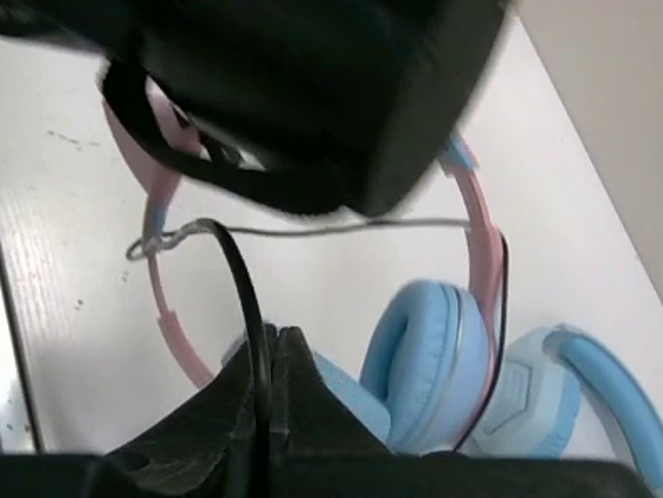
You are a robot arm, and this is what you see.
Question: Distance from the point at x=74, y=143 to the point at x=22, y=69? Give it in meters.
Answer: ~0.078 m

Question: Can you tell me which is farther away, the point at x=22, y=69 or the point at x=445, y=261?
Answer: The point at x=445, y=261

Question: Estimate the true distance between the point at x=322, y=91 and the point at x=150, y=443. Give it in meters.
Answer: ~0.067 m

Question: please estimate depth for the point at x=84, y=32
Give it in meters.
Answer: ~0.134 m

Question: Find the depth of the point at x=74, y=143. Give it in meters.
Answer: ~0.527 m

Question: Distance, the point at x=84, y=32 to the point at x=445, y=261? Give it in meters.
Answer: ~0.556 m

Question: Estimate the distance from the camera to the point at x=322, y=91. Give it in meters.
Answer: ~0.117 m

